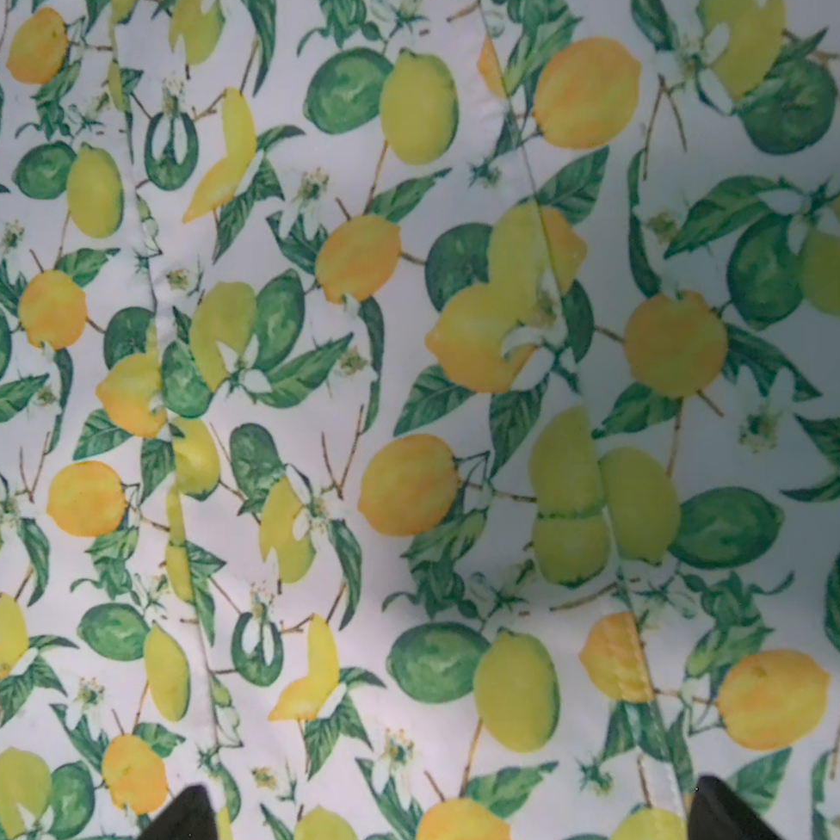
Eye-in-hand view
Q1. What's the left-right and up-down distance between where the gripper is pointing and the cloth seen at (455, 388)?
A1. right: 0.6 cm, up: 3.6 cm

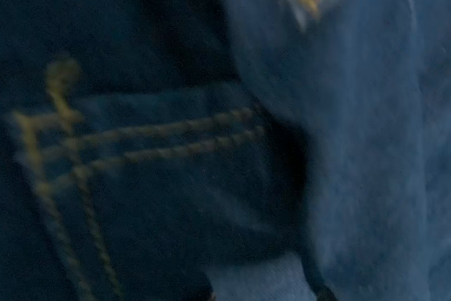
Q2. What's the left-right and up-down distance between where the gripper is pointing and the denim seen at (196, 114)?
A2. left: 1.8 cm, up: 5.5 cm

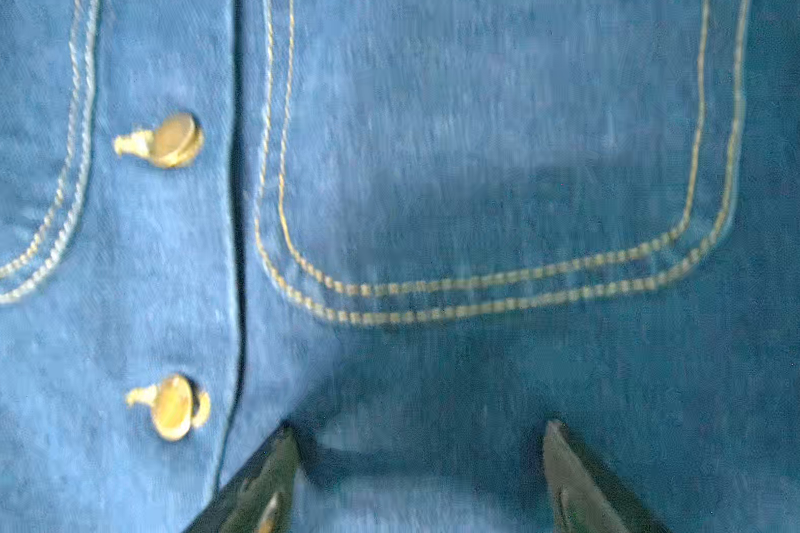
Q3. What's the left-right and up-down distance between where the gripper is pointing and the denim seen at (441, 89)?
A3. right: 0.9 cm, up: 7.9 cm

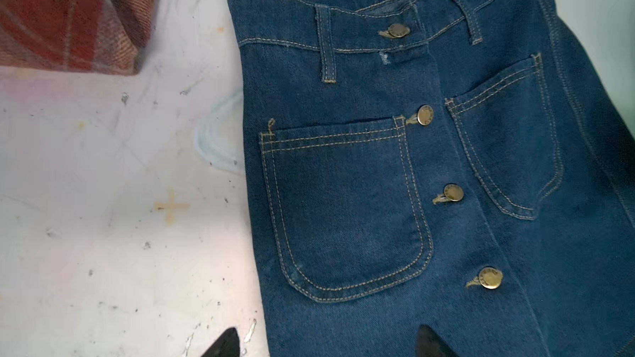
Q4. What's the left-right and up-down distance between where the gripper is pointing and the cloth seen at (73, 16)?
A4. left: 14.7 cm, up: 11.3 cm

